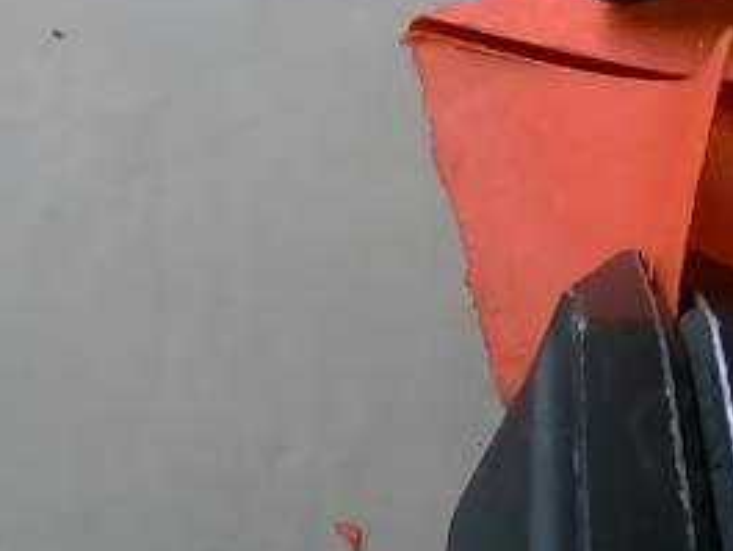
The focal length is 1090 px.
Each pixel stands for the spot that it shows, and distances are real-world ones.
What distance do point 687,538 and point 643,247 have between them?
0.141 feet

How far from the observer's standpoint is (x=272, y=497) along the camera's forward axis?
121 mm

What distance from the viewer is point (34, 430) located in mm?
142

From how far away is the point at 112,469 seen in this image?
0.133 meters

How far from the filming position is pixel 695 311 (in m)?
0.077

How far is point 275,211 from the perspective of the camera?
5.55 inches

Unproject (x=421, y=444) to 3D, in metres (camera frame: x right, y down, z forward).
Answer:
(0.006, 0.017, 0.114)

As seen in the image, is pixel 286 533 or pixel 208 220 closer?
pixel 286 533

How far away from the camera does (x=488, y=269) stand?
0.113 m

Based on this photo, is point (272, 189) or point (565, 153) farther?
point (272, 189)

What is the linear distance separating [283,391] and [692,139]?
53mm

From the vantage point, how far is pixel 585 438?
0.214 ft

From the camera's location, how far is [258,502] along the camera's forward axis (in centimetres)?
12.1

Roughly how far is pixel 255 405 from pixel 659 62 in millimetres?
59

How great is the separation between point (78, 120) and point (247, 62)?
0.028m

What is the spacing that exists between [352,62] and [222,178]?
2.3 cm

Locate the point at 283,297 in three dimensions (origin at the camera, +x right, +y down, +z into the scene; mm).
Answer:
(-9, 3, 133)

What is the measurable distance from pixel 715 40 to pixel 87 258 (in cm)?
8.7

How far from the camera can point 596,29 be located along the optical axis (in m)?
0.121

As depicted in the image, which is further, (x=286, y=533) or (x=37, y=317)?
(x=37, y=317)

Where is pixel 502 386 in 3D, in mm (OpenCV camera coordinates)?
(14, 11, 109)
